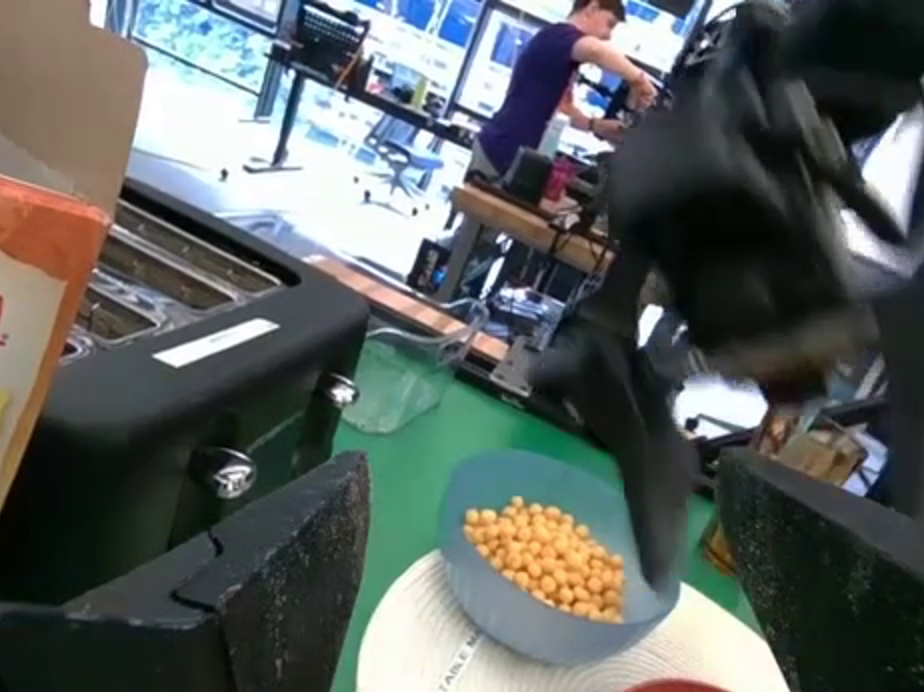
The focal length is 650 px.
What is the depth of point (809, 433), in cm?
58.5
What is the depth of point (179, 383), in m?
0.249
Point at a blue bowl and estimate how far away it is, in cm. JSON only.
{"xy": [553, 637], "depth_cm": 38.8}
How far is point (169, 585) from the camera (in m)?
0.062
